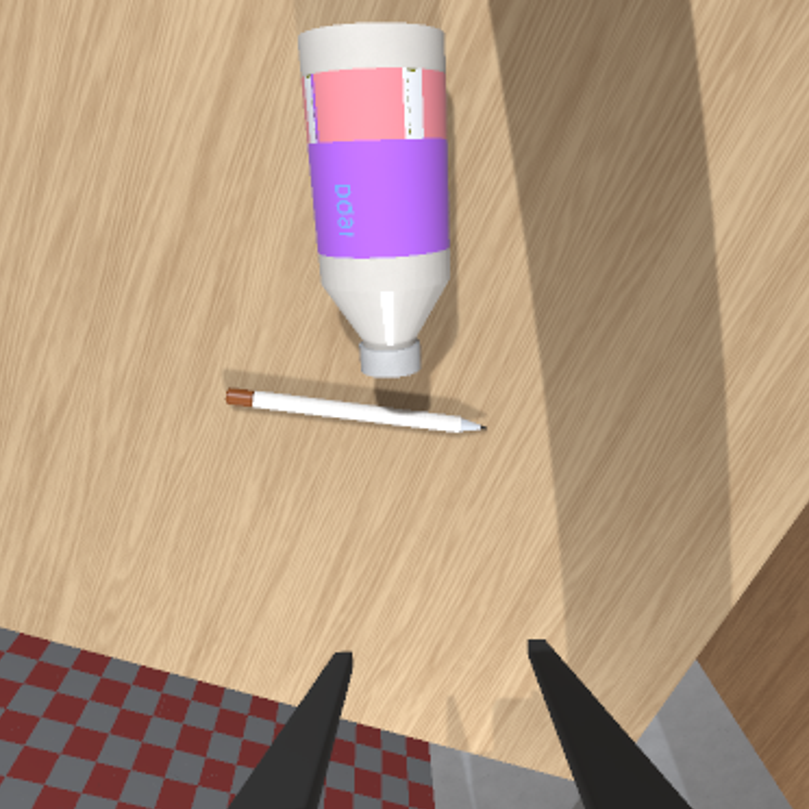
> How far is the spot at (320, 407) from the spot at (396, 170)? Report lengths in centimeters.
13.8
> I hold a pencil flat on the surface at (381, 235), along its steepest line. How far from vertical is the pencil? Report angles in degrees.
88
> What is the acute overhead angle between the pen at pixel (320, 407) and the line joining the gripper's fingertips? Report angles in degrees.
13
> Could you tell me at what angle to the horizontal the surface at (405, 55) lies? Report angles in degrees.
25
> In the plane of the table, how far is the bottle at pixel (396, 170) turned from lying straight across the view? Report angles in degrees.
87
